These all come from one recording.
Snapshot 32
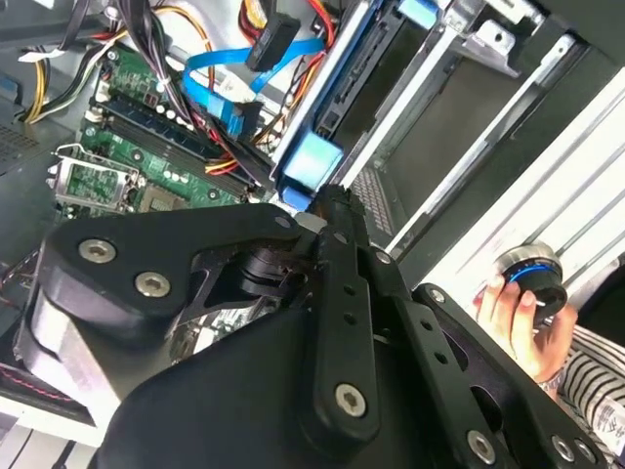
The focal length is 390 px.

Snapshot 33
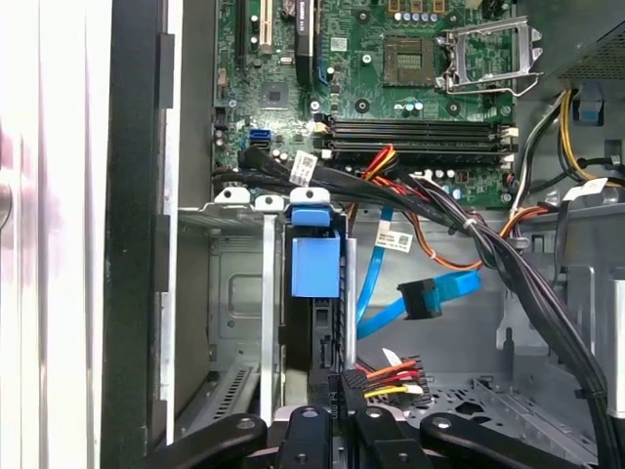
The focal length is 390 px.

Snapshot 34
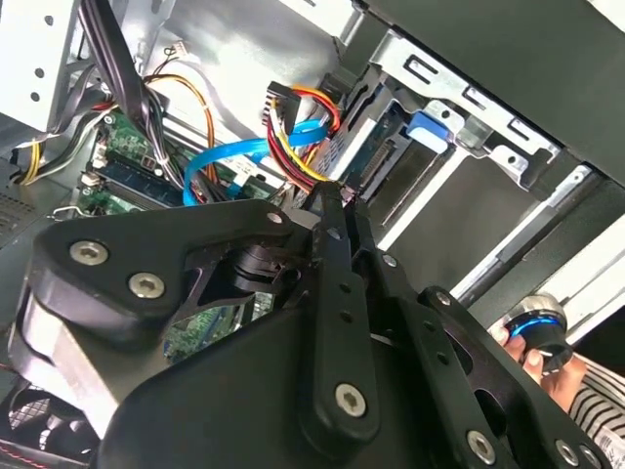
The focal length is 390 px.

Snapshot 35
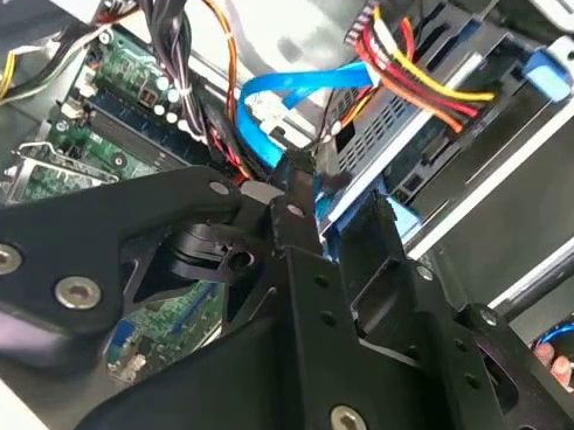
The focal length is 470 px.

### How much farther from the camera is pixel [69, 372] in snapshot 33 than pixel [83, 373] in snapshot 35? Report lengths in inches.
10.2in

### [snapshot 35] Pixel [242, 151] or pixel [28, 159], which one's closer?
pixel [242, 151]

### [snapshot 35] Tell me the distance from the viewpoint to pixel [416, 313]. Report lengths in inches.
3.9in

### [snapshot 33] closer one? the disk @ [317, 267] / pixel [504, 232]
the disk @ [317, 267]

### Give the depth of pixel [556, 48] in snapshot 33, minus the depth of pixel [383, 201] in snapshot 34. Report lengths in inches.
3.8in

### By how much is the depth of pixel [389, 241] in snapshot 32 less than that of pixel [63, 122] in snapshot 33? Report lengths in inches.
3.7in

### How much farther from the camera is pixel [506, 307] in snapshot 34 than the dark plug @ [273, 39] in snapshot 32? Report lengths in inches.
1.4in

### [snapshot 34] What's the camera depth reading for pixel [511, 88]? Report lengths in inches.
5.2in

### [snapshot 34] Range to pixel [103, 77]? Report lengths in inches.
7.8in

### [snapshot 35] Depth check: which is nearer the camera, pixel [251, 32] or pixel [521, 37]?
pixel [521, 37]

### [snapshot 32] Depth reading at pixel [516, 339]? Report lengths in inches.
15.0in

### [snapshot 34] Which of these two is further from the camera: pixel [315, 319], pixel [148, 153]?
pixel [148, 153]

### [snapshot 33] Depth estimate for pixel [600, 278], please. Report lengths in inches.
8.7in

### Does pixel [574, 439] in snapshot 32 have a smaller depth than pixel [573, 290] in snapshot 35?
yes

